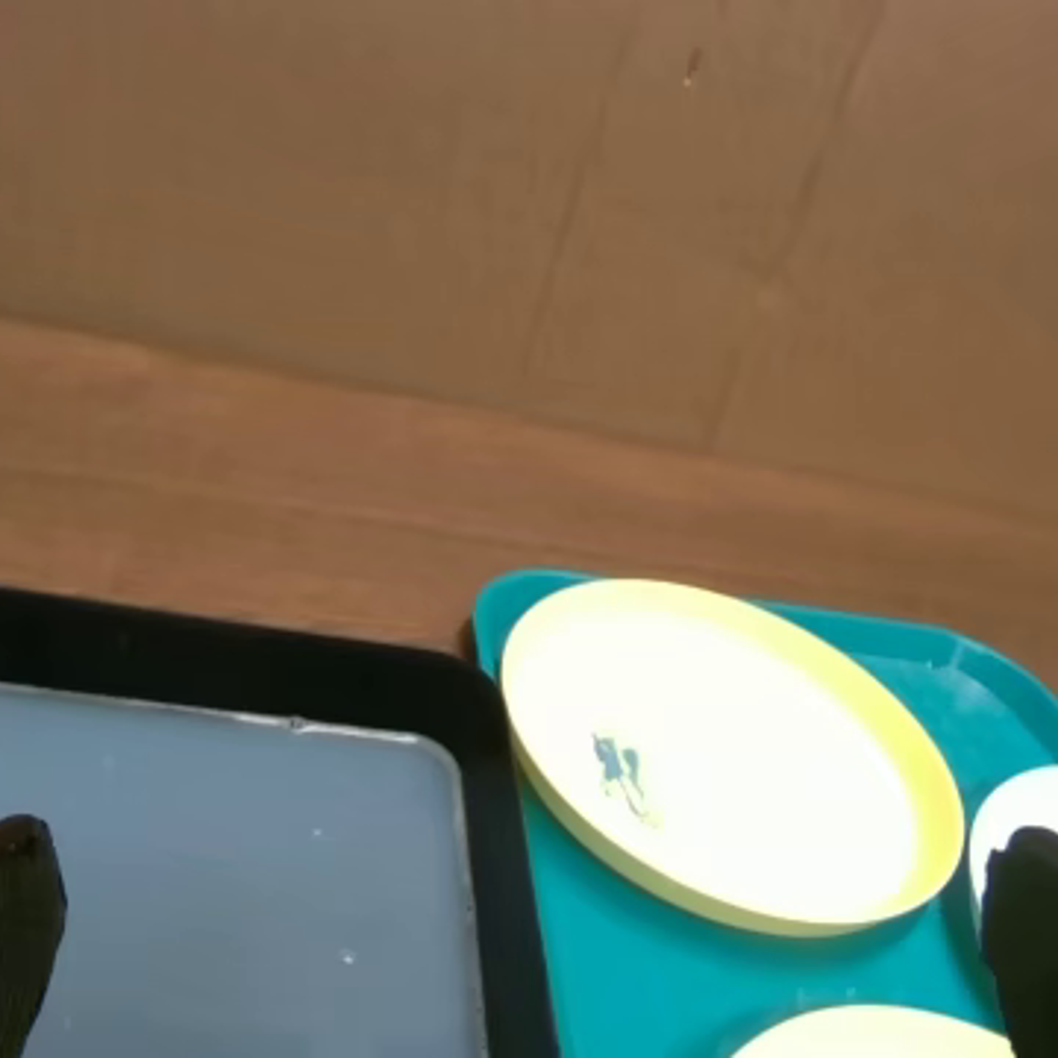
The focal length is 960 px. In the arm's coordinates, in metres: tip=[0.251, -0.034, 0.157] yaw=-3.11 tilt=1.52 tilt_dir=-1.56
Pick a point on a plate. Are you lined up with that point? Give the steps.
Plate: pixel (736, 765)
Spot straight below the gripper: below the image
Error right in the image ≈ 0.135 m
Error up in the image ≈ 0.219 m
Image right, in the arm's axes = (cos(yaw), sin(yaw)) = (cos(-3.11), sin(-3.11)) = (-1.000, -0.032)
Image up, in the arm's axes = (-sin(yaw), cos(yaw)) = (0.032, -1.000)
Move = error right × image right + error up × image up = 0.135 × (-1.000, -0.032) + 0.219 × (0.032, -1.000) = (-0.128, -0.223) m
Goal = tip + move = (0.251, -0.034) + (-0.128, -0.223) = (0.123, -0.257) m
Distance to move = √((-0.128)² + (-0.223)²) = 0.257 m
Lined up (within 0.02 m)? 0.257 ≥ 0.02, so no
